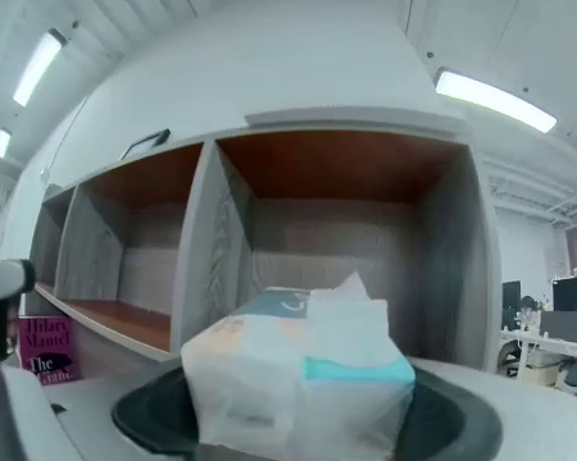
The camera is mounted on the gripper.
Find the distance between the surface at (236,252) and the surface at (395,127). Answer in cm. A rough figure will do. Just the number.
22
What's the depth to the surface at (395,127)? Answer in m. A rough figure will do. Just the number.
0.16
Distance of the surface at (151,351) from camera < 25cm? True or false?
true
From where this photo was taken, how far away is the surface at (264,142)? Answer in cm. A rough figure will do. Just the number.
19
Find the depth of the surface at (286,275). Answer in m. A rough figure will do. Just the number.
0.27
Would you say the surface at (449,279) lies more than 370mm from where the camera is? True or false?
false
